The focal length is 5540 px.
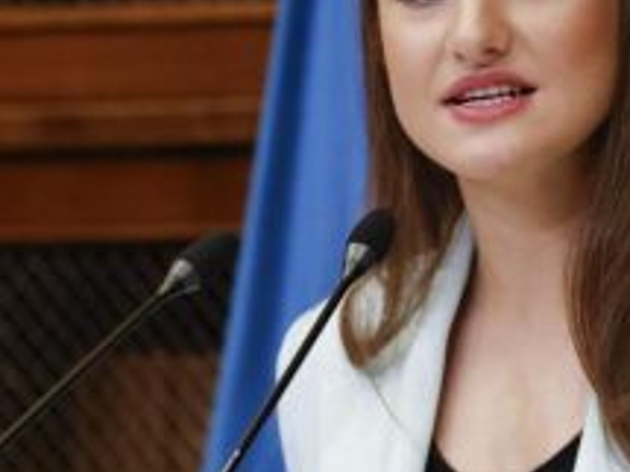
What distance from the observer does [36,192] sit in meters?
6.16

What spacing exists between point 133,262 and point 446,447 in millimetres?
2325

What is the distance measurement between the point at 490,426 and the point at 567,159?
193 mm

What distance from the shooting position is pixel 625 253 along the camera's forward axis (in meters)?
3.71

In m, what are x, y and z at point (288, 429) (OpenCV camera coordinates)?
(-0.02, 0.14, 4.11)

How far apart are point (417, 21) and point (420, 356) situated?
0.29 meters

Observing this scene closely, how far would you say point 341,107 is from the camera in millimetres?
5416

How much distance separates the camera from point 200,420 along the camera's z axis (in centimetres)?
606

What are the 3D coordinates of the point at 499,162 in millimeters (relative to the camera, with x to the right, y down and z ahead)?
(122, -49, 3674)

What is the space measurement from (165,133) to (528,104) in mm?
2391

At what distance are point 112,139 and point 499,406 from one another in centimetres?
225

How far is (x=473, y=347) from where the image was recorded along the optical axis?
395 cm

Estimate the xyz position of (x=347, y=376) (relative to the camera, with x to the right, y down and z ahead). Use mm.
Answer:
(23, 102, 4003)

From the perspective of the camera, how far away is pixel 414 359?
3915mm

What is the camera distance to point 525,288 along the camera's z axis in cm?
392

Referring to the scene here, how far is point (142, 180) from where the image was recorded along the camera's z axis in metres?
6.10

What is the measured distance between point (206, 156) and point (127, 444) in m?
0.33

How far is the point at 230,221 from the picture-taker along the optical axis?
239 inches
